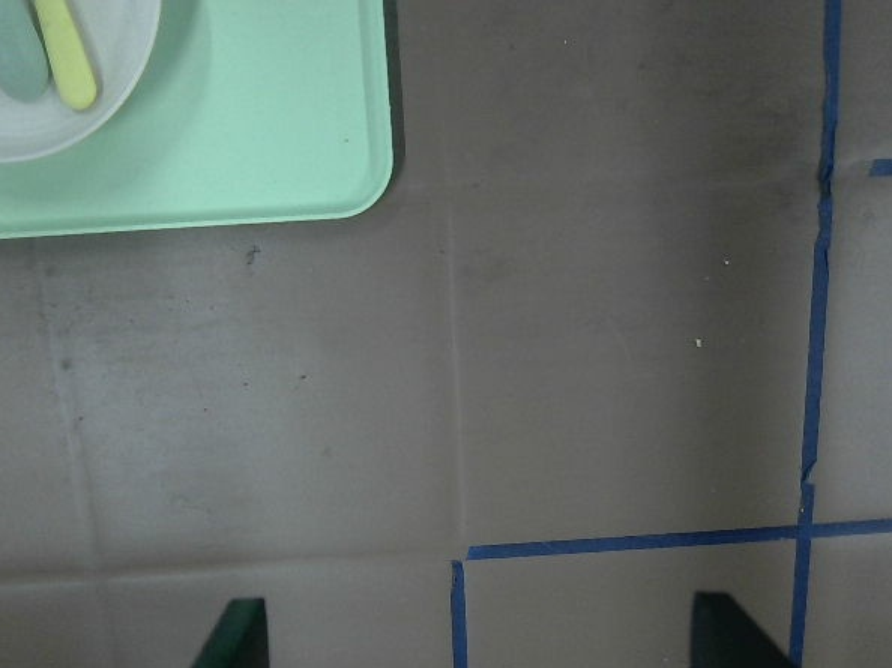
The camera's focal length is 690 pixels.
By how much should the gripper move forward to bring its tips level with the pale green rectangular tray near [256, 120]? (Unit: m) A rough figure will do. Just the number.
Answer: 0.27
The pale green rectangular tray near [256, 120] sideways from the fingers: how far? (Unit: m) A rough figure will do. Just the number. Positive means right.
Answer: -0.11
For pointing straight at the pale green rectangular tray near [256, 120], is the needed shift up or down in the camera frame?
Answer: up
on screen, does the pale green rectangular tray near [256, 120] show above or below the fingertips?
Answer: above
